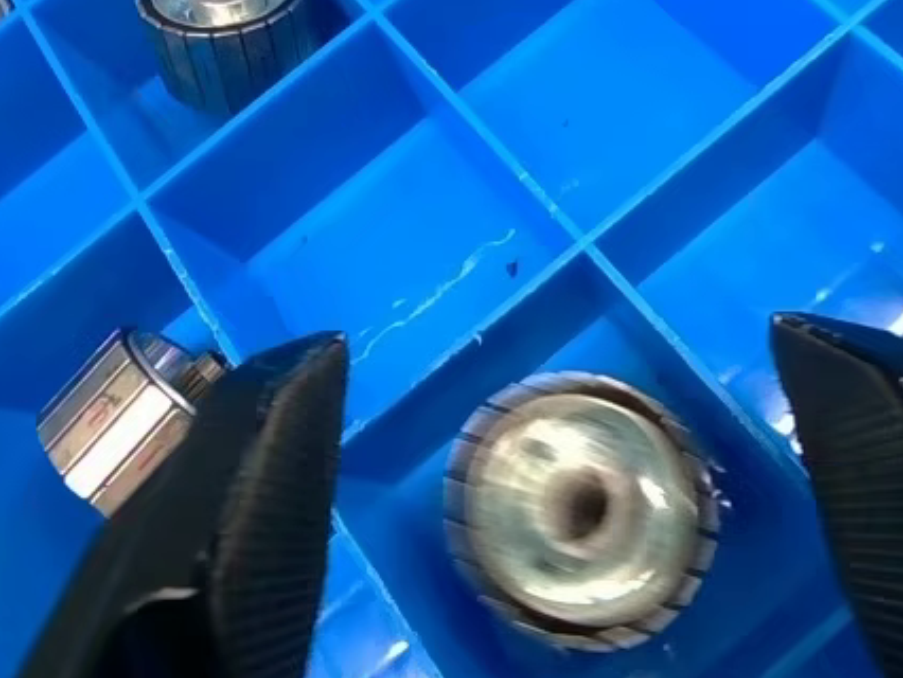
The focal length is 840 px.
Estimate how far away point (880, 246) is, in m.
0.141
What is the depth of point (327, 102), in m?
0.149
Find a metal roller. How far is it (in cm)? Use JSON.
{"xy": [583, 505], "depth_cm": 11.5}
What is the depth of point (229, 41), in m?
0.157
